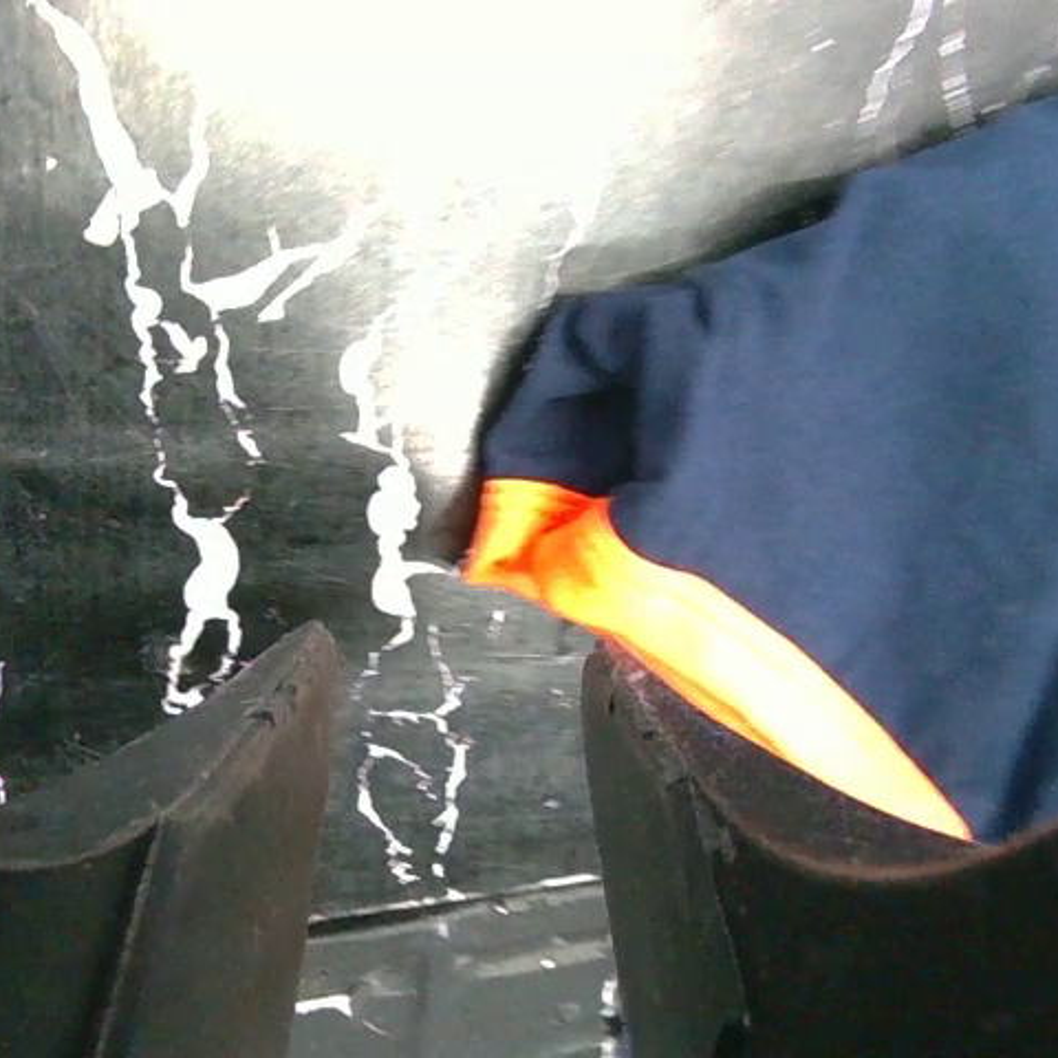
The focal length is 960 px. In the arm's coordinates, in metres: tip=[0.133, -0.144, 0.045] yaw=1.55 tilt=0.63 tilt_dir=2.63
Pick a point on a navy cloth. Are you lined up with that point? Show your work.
Navy cloth: at (1010, 424)
Going straight down, the gripper lands at: (398, 578)
Error right in the picture ≈ 0.113 m
Error up in the picture ≈ 0.027 m
Picture right, in the arm's axes = (cos(yaw), sin(yaw)) = (cos(1.55), sin(1.55)) = (0.021, 1.000)
Picture up, in the arm's axes = (-sin(yaw), cos(yaw)) = (-1.000, 0.021)
Move = error right · picture right + error up · picture up = 0.113 · (0.021, 1.000) + 0.027 · (-1.000, 0.021) = (-0.025, 0.114) m
Goal = tip + move = (0.133, -0.144) + (-0.025, 0.114) = (0.108, -0.030) m
Length of the move = √((-0.025)² + 0.114²) = 0.117 m
Lined up (within 0.02 m)? 0.117 ≥ 0.02, so no
